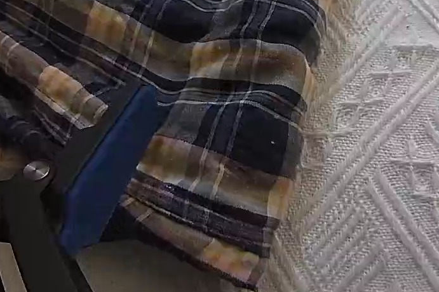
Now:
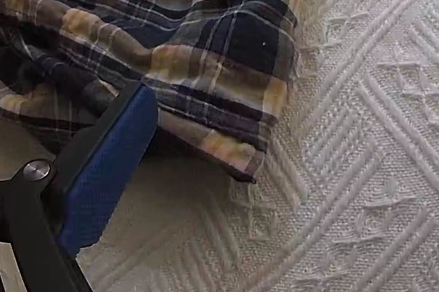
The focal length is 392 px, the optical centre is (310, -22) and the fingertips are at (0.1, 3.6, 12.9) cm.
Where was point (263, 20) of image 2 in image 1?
[272, 114]
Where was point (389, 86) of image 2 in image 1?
[400, 184]
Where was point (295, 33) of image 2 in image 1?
[303, 121]
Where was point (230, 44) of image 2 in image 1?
[234, 144]
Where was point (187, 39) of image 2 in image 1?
[184, 130]
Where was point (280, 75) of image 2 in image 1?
[287, 173]
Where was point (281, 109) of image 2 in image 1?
[286, 210]
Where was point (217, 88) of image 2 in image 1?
[219, 193]
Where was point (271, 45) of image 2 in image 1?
[280, 143]
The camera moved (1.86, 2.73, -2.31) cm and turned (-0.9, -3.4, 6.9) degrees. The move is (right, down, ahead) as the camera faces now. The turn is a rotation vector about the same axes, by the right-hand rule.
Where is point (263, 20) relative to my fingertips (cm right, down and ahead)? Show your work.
In image 1: (272, 114)
Lens distortion: small
Without the rotation = (272, 114) rotated by (0.9, 3.4, -6.9) degrees = (312, 109)
Parallax in y = 109 - 20 = 89 px
Pixels from centre = 109 - (-22) = 131 px
Depth = (focal length * move down - pixels from centre * move ahead) / parallax = (392 * 2.73 - 131 * (-2.31)) / 89 = (1070.16 - (-302.61)) / 89 = 1372.77 / 89 = 15.4 cm
Right of the camera = (x - centre x) * depth / focal length = (263 - 310) * 15.4 / 392 = -1.8 cm
Down from the camera = (y - centre y) * depth / focal length = (20 - (-22)) * 15.4 / 392 = 1.7 cm
From the fingertips = (right, down, depth) - fingertips = (-1.8, 1.7, 15.4) - (0.1, 3.6, 12.9) = (-1.9, -1.9, 2.5) cm
Is that point where the fingertips would close? no
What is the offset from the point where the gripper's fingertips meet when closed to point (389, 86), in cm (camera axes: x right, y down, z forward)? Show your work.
In image 1: (400, 184)
Lens distortion: too large to triangulate
Depth ≈ 15.1 cm
Right of the camera ≈ 3.2 cm
Down from the camera ≈ 4.3 cm
From the fingertips = (right, down, depth) - fingertips = (3.2, 4.3, 15.1) - (0.1, 3.6, 12.9) = (3.1, 0.7, 2.2) cm
Is that point where the fingertips would close? no
